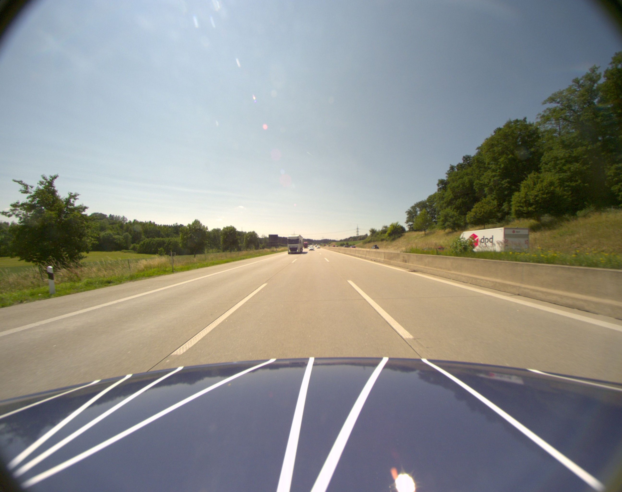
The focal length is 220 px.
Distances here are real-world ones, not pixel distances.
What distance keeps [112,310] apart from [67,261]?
68.8 ft

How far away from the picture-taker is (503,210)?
186 feet

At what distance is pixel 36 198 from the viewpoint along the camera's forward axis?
1812 cm

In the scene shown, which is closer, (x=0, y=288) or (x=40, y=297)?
(x=40, y=297)

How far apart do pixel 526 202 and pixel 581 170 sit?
13.7 metres

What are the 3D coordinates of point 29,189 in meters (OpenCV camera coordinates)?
(-23.31, -4.80, 17.98)

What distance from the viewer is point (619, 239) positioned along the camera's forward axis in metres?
22.4

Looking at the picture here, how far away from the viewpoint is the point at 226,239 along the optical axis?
178 feet

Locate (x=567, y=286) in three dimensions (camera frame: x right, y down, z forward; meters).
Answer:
(5.80, 0.86, 4.97)

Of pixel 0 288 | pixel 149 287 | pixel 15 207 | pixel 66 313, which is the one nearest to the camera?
pixel 66 313

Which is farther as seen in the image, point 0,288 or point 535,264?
point 0,288

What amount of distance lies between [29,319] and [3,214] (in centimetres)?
2042

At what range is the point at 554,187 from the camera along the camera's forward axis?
3446 cm

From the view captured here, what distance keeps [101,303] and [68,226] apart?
17.7 metres

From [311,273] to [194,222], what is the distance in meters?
36.7

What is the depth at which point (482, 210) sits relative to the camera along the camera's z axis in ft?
154

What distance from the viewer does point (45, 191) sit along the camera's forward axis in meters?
17.3

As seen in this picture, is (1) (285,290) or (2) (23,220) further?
(2) (23,220)

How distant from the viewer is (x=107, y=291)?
9.09 metres

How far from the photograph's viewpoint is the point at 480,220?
1855 inches

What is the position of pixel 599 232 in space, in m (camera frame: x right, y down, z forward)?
(33.37, -1.82, 25.37)

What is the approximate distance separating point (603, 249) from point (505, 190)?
40383 mm

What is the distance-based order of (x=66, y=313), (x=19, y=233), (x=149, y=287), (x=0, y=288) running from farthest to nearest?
1. (x=19, y=233)
2. (x=0, y=288)
3. (x=149, y=287)
4. (x=66, y=313)
